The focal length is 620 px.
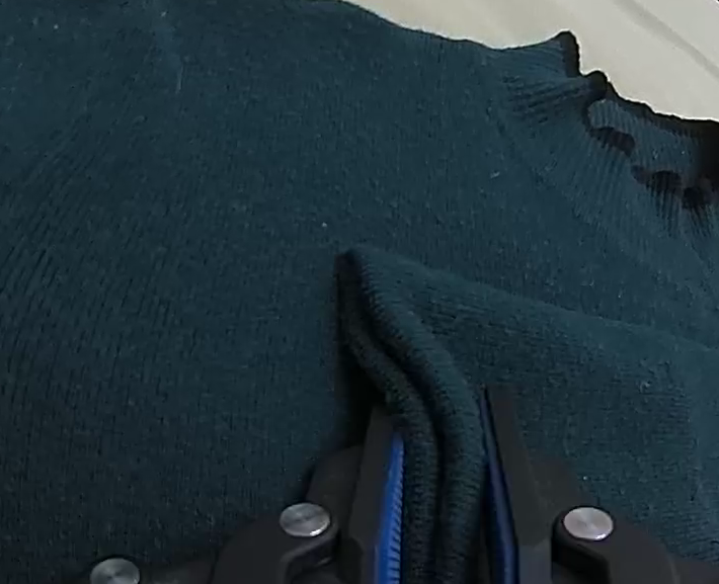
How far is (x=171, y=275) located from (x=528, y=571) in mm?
82

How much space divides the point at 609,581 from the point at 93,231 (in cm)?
10.4

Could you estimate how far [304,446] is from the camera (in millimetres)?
111

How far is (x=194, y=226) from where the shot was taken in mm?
124

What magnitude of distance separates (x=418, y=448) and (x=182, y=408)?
0.137 feet

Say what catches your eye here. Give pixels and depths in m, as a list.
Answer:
- dark green knitted sweater (25, 231): 0.106 m
- folded sleeve cuff (412, 351): 0.117 m

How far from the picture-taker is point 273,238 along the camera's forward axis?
131 mm

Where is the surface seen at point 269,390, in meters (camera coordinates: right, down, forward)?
(-0.017, 0.018, 0.114)

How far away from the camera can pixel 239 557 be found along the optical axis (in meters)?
0.075

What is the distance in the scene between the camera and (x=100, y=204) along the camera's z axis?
0.117 m

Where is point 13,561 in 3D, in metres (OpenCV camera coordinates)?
(-0.055, 0.043, 0.082)

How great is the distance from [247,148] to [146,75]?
1.20 inches

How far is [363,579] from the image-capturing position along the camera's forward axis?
0.244 ft

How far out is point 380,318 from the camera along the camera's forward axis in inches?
4.81

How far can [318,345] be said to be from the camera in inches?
4.83
